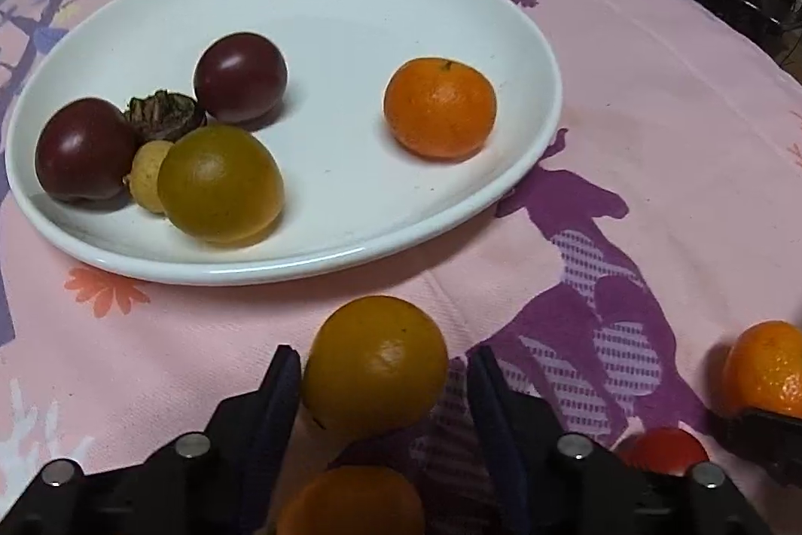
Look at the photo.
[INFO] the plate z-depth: 252 millimeters
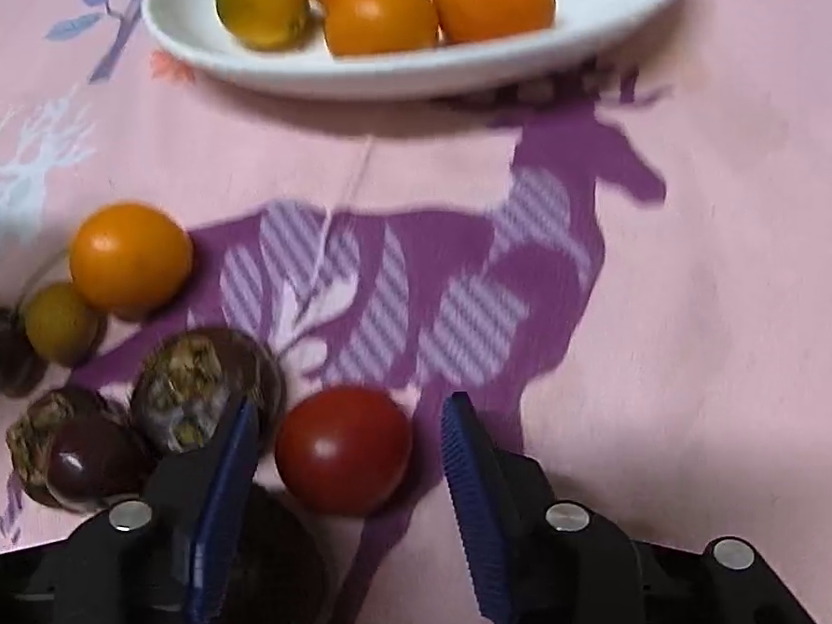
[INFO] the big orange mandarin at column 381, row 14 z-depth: 168 millimeters
